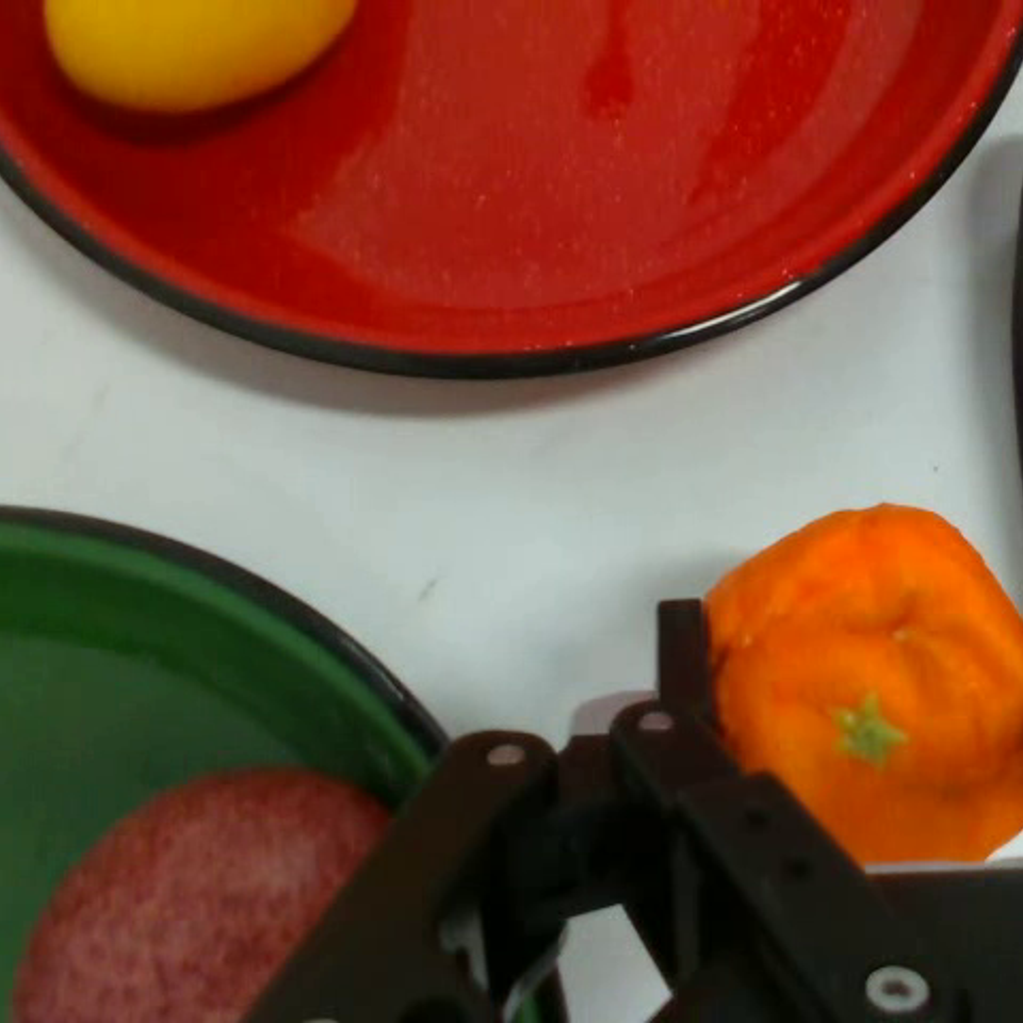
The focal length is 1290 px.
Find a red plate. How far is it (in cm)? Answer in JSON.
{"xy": [574, 192], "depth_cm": 27.8}
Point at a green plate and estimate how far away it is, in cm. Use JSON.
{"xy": [128, 642], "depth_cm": 22.9}
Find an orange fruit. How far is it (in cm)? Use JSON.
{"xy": [883, 680], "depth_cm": 17.4}
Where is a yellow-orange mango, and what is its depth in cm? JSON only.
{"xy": [190, 41], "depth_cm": 25.0}
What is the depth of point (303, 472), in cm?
26.2
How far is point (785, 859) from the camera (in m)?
0.107
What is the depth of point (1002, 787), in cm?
17.4
